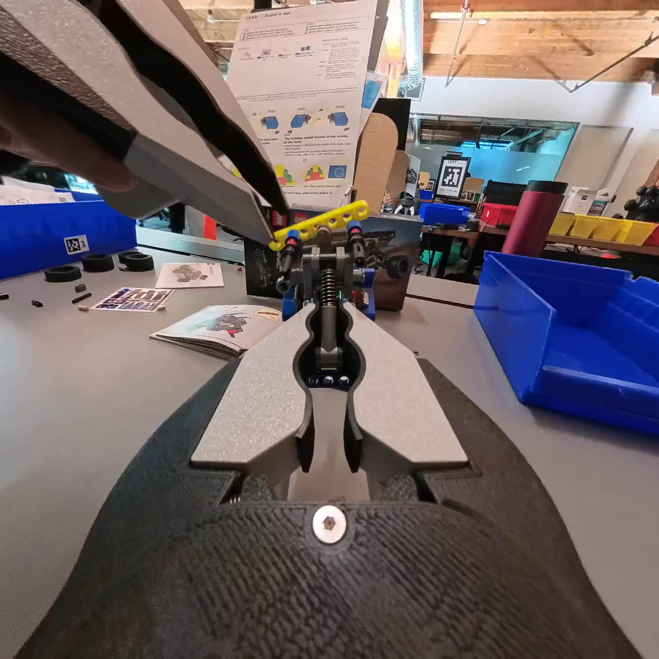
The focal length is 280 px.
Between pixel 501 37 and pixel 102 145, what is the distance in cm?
726.6

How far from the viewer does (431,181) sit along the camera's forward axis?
16.213ft

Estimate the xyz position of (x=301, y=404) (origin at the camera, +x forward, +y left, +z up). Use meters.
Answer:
(0.077, 0.008, -0.021)

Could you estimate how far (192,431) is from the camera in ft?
0.230

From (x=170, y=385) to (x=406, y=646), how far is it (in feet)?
0.894

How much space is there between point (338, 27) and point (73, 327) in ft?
2.231

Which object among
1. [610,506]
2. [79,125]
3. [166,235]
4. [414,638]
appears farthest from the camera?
[166,235]

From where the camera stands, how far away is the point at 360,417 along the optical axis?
0.241 ft

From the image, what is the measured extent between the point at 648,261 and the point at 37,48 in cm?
232.0

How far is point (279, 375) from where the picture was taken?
0.286 feet

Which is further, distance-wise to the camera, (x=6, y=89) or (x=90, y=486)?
(x=90, y=486)

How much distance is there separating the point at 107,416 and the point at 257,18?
785mm

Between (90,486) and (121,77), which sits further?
(90,486)

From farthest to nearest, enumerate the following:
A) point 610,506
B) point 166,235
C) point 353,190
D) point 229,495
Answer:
point 166,235 > point 353,190 > point 610,506 > point 229,495

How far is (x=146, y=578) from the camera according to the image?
4.3cm

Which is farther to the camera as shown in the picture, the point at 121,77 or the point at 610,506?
the point at 610,506

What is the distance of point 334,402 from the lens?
26.2 cm

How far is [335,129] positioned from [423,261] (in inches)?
105.40

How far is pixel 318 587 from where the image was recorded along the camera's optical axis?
4.3 centimetres

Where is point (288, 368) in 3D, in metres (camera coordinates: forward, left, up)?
(0.090, 0.013, -0.012)

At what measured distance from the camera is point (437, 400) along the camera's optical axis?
79mm

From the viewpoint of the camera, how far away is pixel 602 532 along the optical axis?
180mm

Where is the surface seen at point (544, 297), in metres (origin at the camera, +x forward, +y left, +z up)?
(0.480, -0.368, 0.055)
